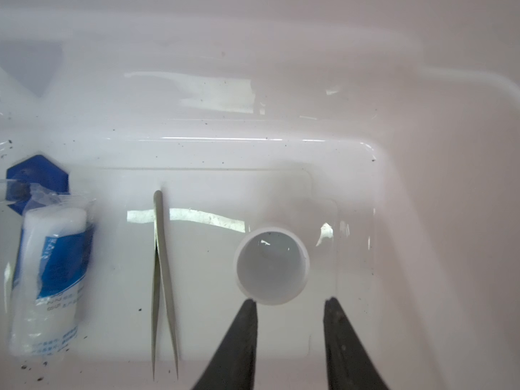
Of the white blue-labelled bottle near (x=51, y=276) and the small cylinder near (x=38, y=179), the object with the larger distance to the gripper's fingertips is the small cylinder.
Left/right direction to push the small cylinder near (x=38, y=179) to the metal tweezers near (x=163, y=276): right.
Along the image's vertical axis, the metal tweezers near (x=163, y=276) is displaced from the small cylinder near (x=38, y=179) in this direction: down.
